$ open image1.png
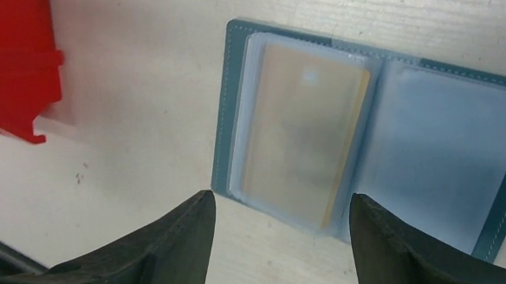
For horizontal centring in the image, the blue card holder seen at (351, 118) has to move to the left.
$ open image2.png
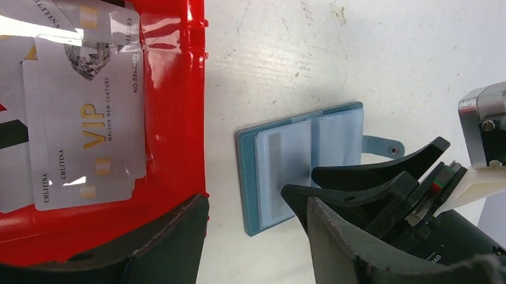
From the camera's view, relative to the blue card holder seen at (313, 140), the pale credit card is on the left.
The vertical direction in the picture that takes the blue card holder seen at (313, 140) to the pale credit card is up.
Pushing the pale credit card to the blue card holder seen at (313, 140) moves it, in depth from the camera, farther
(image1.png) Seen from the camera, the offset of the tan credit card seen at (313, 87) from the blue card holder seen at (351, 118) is 1.8 cm left, 1.5 cm up and 0.1 cm forward.
